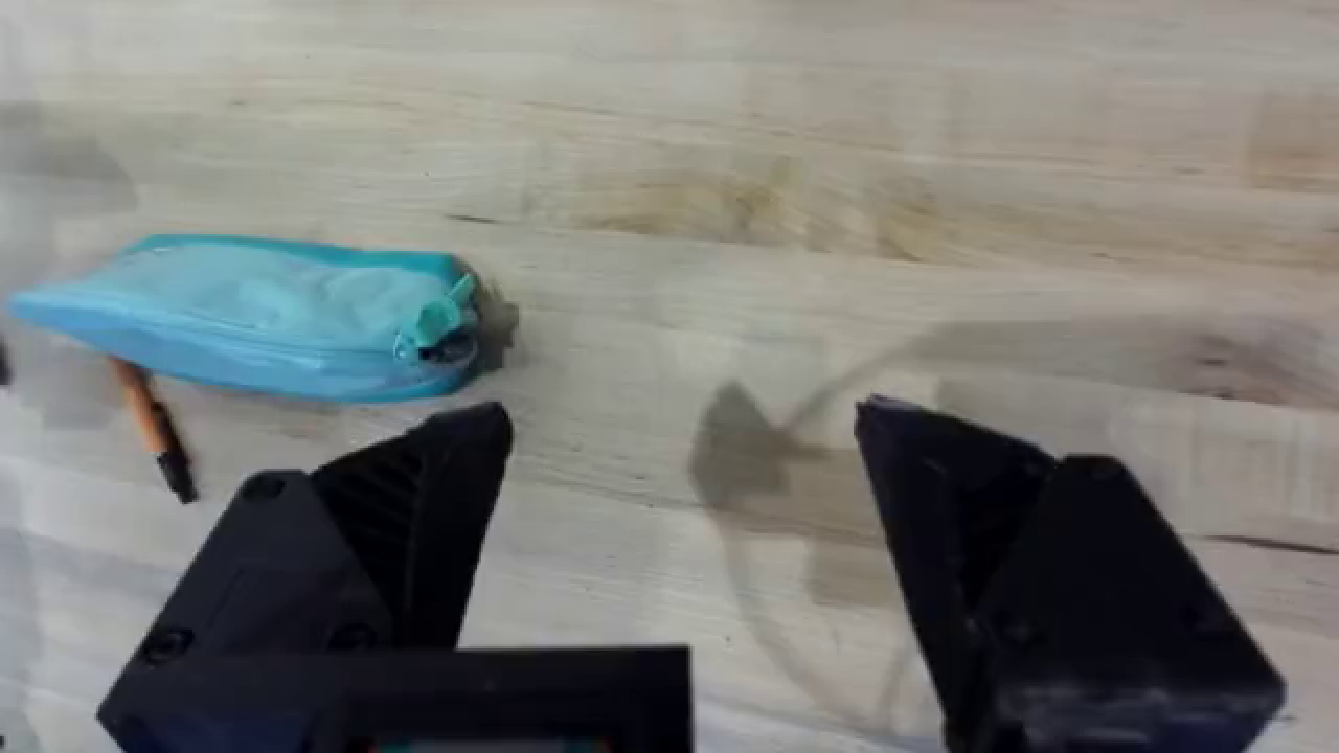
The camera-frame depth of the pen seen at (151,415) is 45.6 centimeters.
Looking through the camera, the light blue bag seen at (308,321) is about 34.6 centimeters away.
